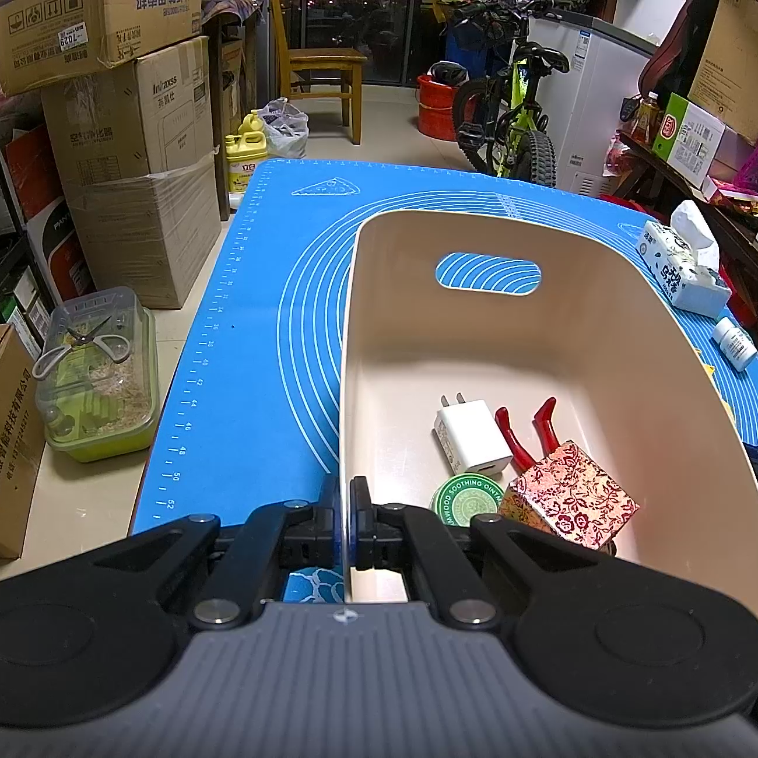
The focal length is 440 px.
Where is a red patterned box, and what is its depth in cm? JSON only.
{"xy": [564, 495], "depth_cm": 20.2}
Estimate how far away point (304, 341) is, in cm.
34.7
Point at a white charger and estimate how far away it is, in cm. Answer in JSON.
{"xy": [467, 430], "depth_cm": 26.9}
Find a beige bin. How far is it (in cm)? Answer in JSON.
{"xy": [593, 338], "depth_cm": 29.8}
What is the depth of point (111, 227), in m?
0.843
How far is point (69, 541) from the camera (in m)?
0.636
